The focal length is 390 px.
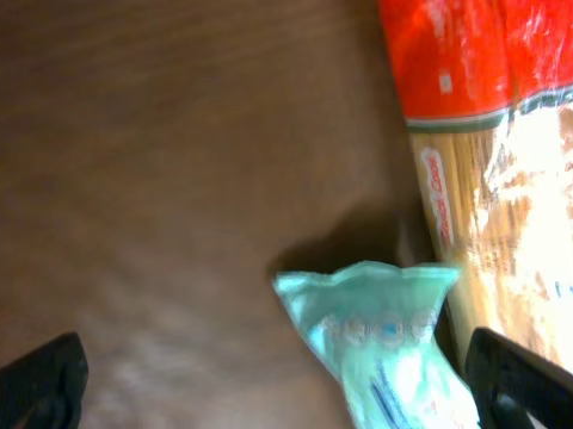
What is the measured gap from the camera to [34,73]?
17.2 centimetres

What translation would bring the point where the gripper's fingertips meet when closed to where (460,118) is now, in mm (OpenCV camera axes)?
(61, -66, 36)

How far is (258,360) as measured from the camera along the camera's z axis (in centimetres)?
21.7

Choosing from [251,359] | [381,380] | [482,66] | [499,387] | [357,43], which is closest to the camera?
[499,387]

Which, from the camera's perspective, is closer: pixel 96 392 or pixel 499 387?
pixel 499 387

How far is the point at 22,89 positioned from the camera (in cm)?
17.5

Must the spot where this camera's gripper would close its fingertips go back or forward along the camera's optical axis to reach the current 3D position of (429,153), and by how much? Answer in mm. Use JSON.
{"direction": "forward", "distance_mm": 49}

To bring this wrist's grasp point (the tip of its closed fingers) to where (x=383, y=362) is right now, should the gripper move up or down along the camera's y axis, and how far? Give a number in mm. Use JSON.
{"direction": "down", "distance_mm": 34}

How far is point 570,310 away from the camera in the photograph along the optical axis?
0.151 meters

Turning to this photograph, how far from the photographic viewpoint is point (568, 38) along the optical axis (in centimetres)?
11.5

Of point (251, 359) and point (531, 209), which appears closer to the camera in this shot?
point (531, 209)

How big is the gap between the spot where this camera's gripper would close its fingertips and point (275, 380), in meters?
0.140

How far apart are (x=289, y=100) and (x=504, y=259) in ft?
0.353

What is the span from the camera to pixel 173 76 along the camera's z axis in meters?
0.169

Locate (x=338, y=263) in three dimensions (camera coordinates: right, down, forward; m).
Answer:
(0.026, 0.025, 0.194)

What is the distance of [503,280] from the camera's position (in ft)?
0.497

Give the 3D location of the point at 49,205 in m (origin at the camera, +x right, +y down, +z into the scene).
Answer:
(-0.120, -0.005, 0.194)

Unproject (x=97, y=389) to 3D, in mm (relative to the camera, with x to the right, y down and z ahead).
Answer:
(-116, 107, 233)

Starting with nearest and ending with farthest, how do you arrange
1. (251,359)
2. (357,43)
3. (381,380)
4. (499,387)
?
1. (499,387)
2. (357,43)
3. (381,380)
4. (251,359)

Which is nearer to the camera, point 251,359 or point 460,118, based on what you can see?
point 460,118

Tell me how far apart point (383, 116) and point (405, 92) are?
26mm

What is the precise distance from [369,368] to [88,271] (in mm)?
152

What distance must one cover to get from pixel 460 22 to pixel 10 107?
193mm

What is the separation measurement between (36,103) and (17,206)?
5.6 centimetres

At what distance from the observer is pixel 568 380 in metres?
0.068

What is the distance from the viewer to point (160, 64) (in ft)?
0.549

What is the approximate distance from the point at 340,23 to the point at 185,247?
126 mm
